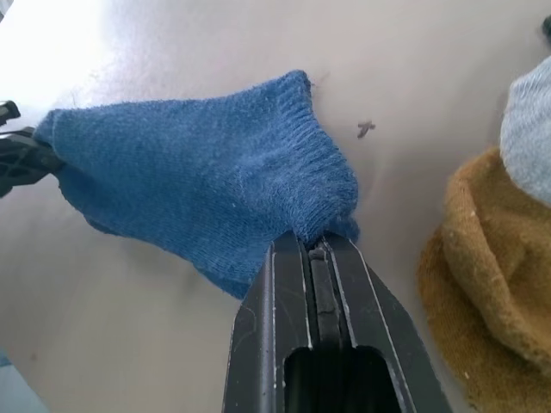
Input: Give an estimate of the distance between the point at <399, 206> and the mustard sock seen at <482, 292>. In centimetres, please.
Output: 4.1 centimetres
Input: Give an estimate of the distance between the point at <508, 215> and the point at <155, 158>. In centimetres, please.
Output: 13.2 centimetres
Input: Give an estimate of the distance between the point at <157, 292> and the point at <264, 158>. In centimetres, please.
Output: 9.7 centimetres
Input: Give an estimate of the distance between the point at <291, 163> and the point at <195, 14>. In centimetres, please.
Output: 18.6 centimetres
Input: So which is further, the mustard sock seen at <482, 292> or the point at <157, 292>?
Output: the point at <157, 292>
